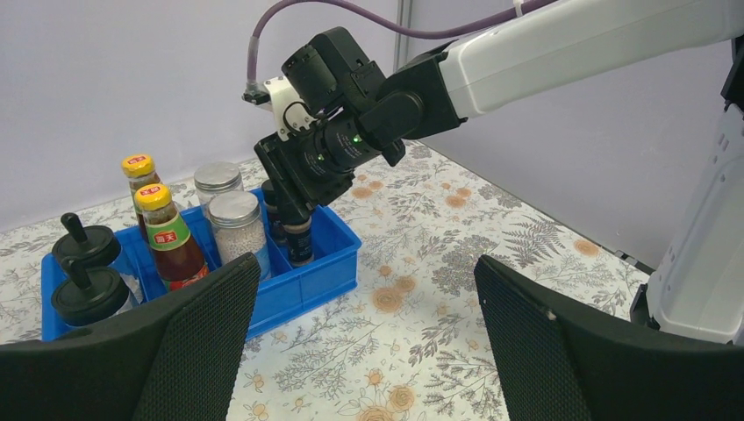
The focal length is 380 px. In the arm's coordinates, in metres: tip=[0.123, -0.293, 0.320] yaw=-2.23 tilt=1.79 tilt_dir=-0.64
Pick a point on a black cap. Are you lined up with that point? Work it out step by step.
Black cap: at (91, 294)
Spot straight below the gripper: below the picture
Offset right in the picture ≈ -0.276 m
Offset up in the picture ≈ 0.142 m
Picture right, in the arm's axes = (cos(yaw), sin(yaw)) = (cos(-2.23), sin(-2.23)) = (-0.612, -0.790)
Picture up, in the arm's axes = (-sin(yaw), cos(yaw)) = (0.790, -0.612)
Move = offset right * picture right + offset up * picture up = -0.276 * (-0.612, -0.790) + 0.142 * (0.790, -0.612) = (0.281, 0.131) m
New position = tip + move = (0.123, -0.293) + (0.281, 0.131) = (0.404, -0.162) m
Distance to move = sqrt(0.281^2 + 0.131^2) = 0.310 m
Lined up (within 0.02 m)? 0.310 >= 0.02, so no
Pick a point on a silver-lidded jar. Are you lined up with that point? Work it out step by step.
Silver-lidded jar: at (218, 179)
Spot straight below the gripper: below the picture
Offset right in the picture ≈ -0.191 m
Offset up in the picture ≈ 0.301 m
Picture right, in the arm's axes = (cos(yaw), sin(yaw)) = (cos(-2.23), sin(-2.23)) = (-0.612, -0.790)
Picture up, in the arm's axes = (-sin(yaw), cos(yaw)) = (0.790, -0.612)
Move = offset right * picture right + offset up * picture up = -0.191 * (-0.612, -0.790) + 0.301 * (0.790, -0.612) = (0.355, -0.033) m
New position = tip + move = (0.123, -0.293) + (0.355, -0.033) = (0.478, -0.326) m
Distance to move = sqrt(0.355^2 + (-0.033)^2) = 0.357 m
Lined up (within 0.02 m)? 0.357 >= 0.02, so no
